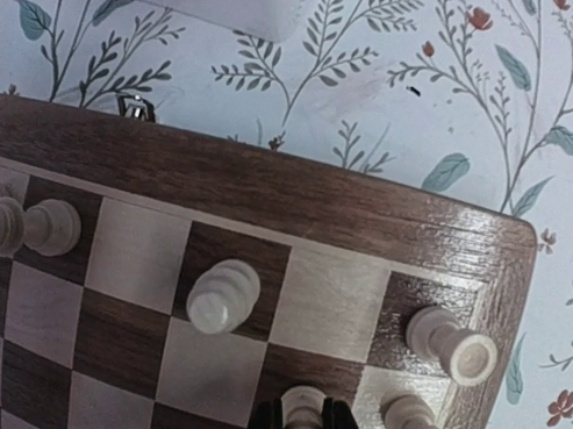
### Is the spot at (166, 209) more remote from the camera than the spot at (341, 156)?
no

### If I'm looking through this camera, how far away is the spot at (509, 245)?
The depth is 11.6 centimeters.

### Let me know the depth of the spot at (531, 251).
Roughly 11.6 centimeters.

